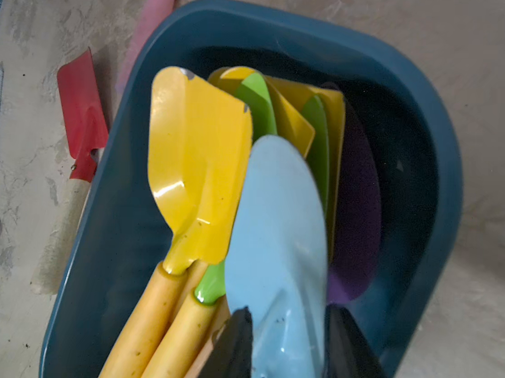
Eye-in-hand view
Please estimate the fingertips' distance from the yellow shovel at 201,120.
0.095 m
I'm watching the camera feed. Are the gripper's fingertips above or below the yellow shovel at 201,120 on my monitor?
below
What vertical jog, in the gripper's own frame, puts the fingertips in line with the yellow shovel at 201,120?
up: 0.035 m
